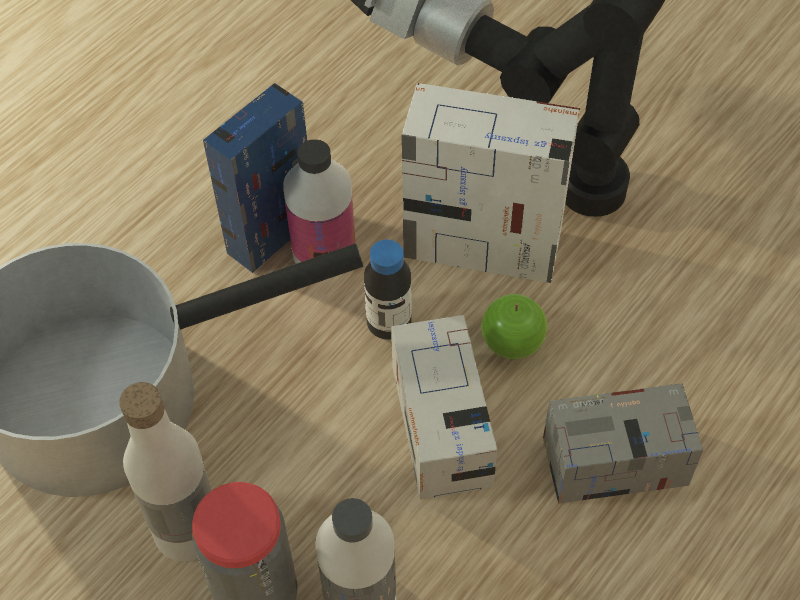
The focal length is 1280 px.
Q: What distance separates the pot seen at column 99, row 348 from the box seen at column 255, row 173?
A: 0.230m
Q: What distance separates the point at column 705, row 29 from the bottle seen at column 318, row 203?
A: 0.551m
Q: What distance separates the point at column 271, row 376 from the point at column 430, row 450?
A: 0.202m
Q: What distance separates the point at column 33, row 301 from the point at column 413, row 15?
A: 0.446m
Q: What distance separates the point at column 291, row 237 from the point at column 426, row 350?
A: 0.201m
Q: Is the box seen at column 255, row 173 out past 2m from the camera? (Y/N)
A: N
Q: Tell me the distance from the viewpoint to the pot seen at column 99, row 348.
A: 1.220m
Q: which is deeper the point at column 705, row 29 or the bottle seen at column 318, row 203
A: the point at column 705, row 29
